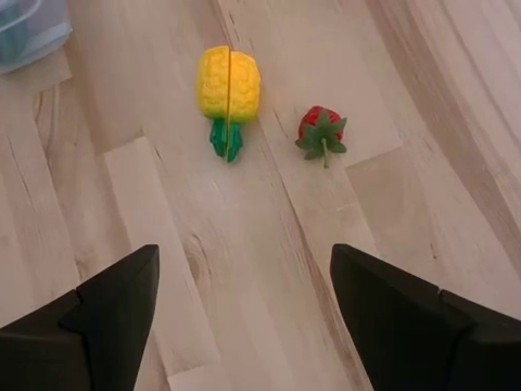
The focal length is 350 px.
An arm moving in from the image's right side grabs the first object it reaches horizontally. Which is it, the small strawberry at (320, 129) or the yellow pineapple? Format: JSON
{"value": "the small strawberry"}
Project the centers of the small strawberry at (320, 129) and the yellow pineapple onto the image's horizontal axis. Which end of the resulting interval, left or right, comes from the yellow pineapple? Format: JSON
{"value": "left"}
